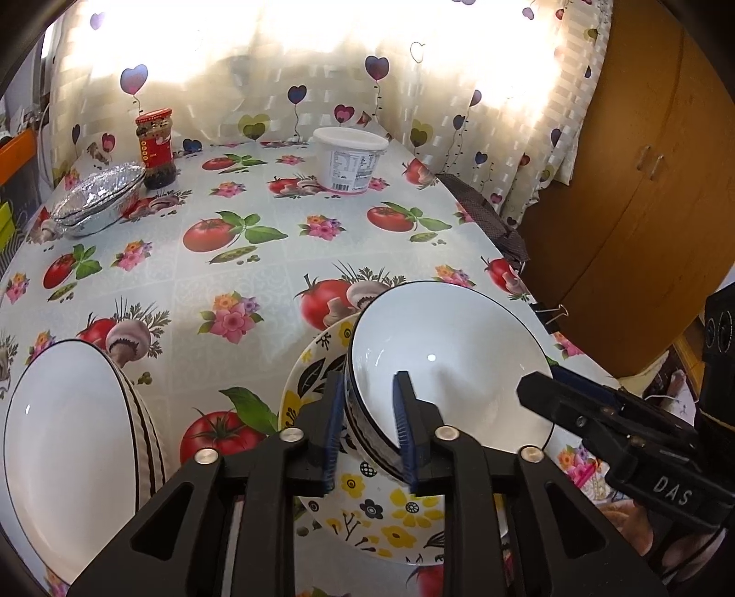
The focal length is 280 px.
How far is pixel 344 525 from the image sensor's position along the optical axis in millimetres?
111

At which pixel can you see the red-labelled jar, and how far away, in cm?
[155,147], 30.2 cm

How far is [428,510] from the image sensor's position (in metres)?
0.148

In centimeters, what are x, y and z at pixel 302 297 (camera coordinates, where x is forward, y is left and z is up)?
(26.4, 6.0, 1.0)

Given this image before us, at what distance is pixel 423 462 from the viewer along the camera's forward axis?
0.224 ft

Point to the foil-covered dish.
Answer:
[98,197]

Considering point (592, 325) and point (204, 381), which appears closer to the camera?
point (204, 381)

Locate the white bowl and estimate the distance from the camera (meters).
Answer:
[450,348], 0.170 meters

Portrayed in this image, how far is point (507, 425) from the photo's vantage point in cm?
13.7

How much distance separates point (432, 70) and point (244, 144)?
1.569ft

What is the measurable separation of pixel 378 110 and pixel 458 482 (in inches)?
29.00

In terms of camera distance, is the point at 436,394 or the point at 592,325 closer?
the point at 436,394

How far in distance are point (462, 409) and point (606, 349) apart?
37.56 inches

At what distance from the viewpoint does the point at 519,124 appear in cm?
63.6

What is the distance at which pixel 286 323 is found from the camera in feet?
0.791

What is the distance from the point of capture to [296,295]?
0.867 feet

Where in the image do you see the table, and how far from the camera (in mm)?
(275, 256), 294 mm

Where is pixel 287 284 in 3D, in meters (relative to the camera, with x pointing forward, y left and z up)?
(0.272, 0.077, 0.024)

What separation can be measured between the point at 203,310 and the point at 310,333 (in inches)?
4.08

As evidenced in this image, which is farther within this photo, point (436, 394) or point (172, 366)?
point (172, 366)

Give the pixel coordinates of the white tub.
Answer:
(350, 158)

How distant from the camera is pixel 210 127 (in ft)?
1.455

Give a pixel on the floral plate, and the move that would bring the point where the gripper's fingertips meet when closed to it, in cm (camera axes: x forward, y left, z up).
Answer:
[367,519], offset (-0.1, -0.2, -8.7)
